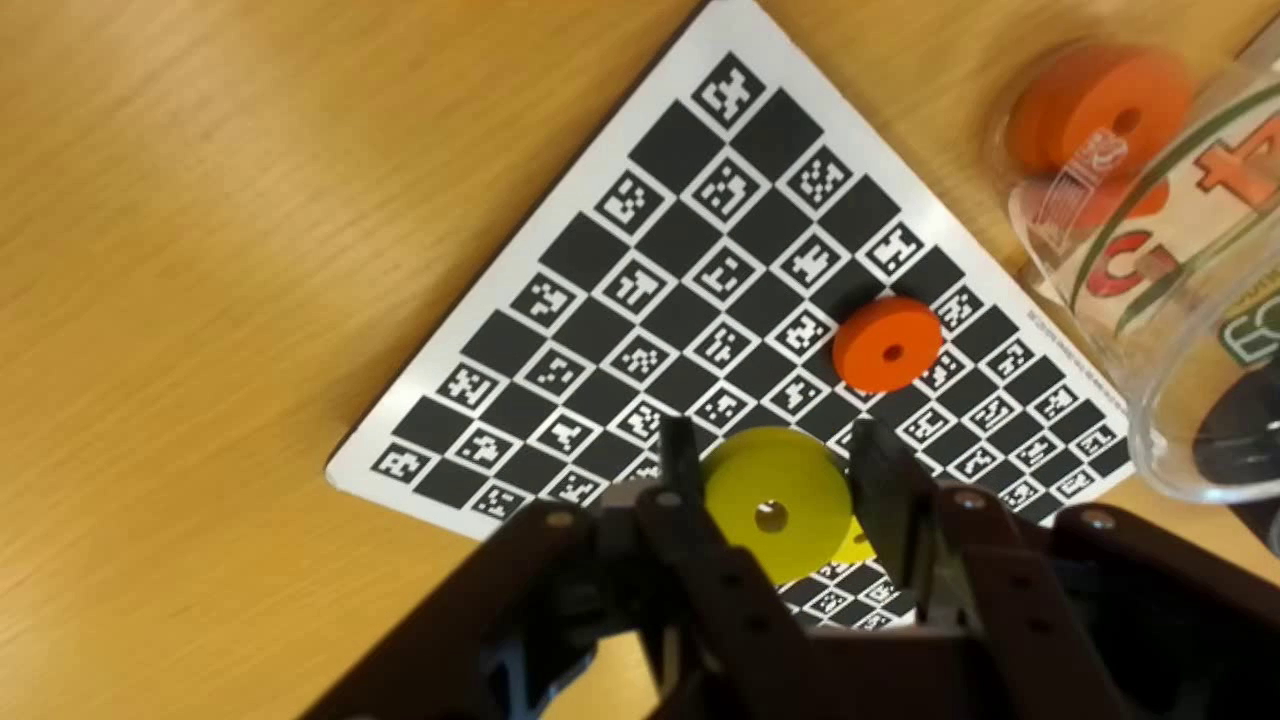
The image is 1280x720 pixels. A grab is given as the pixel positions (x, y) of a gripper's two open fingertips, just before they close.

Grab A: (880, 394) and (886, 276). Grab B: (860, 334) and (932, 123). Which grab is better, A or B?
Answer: A

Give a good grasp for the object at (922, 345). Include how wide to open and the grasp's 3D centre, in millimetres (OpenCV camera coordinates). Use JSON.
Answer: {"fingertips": [[811, 387], [956, 287]], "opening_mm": 58, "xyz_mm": [82, -9, 253]}

